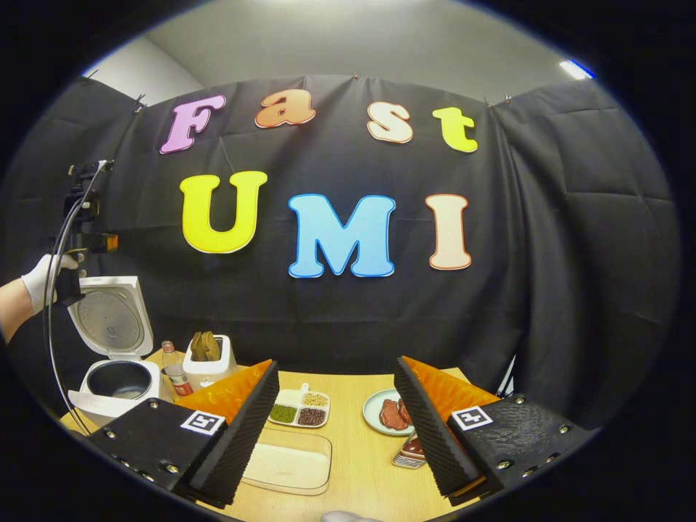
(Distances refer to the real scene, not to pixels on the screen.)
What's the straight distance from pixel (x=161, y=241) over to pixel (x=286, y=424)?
Approx. 0.824 metres.
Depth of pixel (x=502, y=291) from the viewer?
Approx. 0.807 metres.
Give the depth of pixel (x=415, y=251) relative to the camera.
Approx. 0.795 metres.
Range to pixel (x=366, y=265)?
Approx. 0.779 metres.
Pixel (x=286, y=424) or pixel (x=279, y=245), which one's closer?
Pixel (x=286, y=424).
